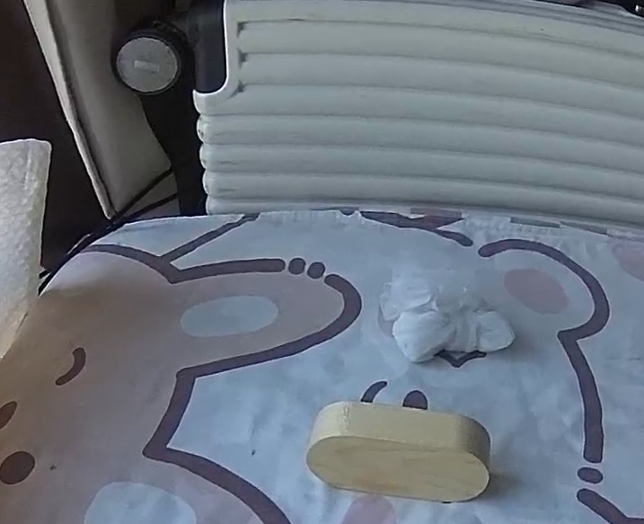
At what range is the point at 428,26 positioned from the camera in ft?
1.510

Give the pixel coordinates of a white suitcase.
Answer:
(462, 113)

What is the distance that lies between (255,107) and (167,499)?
0.983ft

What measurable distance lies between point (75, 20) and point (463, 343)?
0.346m

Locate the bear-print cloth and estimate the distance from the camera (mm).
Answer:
(228, 410), 382 mm

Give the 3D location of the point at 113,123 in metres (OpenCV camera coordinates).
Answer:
(-0.163, -0.117, 0.514)

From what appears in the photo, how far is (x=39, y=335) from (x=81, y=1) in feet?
0.800

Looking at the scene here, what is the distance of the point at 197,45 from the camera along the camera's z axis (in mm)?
476

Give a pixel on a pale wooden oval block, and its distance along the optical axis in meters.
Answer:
(399, 464), 0.315 meters

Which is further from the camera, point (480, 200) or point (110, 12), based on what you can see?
point (480, 200)

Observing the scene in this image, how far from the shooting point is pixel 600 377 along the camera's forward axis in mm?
401

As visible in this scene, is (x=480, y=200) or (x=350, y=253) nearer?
(x=350, y=253)

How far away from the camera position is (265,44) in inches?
18.67

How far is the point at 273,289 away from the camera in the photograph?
474 millimetres

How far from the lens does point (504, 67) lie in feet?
1.553

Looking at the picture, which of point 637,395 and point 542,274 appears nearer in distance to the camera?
point 637,395

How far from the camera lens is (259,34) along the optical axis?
46.9cm

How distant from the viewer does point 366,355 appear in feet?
1.366

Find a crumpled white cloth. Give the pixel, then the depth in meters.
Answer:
[444,322], 0.398 meters

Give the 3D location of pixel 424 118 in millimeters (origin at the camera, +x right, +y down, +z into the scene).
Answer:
(76, -112, 502)

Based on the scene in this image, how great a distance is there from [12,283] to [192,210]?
19.8 cm
